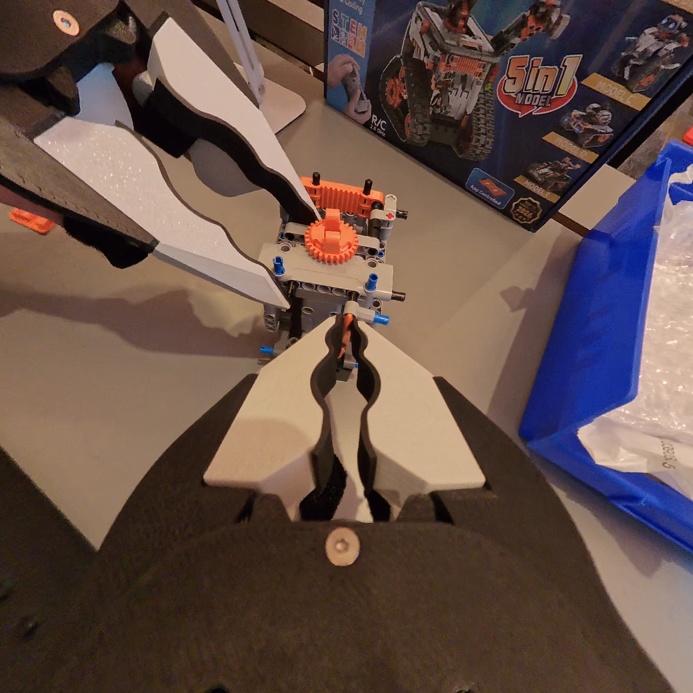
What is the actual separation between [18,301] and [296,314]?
226mm

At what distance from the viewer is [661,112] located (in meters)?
1.228

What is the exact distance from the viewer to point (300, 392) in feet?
0.286

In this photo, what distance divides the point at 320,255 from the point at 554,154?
0.271m

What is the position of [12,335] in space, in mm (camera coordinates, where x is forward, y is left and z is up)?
(211, 243, 8)

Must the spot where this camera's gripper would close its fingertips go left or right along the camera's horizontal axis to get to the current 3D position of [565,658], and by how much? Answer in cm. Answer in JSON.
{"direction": "right", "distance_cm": 2.9}

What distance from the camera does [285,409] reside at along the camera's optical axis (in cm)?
8.1

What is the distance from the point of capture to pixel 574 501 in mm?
218

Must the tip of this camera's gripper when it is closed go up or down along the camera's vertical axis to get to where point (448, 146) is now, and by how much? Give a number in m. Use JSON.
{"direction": "up", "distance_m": 0.209}

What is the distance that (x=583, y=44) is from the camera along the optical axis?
0.214 m

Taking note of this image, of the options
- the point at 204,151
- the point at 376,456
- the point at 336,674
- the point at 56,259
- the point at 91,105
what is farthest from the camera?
the point at 91,105

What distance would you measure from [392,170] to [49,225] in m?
0.343

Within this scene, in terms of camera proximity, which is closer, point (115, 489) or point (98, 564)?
point (98, 564)

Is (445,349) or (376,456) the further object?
(445,349)

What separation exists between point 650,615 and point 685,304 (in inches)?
8.15

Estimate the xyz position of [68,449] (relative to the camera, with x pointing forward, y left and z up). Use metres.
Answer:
(0.187, 0.179, -0.066)

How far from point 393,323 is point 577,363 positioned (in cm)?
13.6

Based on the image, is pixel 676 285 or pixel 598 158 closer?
pixel 676 285

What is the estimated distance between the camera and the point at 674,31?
0.615ft

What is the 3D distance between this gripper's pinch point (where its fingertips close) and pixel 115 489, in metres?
0.182

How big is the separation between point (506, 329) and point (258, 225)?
10.20 inches

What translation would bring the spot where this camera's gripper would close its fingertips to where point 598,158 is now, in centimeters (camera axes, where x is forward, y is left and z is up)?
(10.3, -22.1, 15.0)

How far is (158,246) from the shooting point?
0.111 metres

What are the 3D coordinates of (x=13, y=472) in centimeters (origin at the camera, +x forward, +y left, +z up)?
(17.4, 19.9, -7.5)

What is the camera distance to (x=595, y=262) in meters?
0.266

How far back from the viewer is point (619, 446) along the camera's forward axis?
0.161m

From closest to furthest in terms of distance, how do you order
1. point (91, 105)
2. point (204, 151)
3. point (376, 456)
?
point (376, 456) → point (204, 151) → point (91, 105)
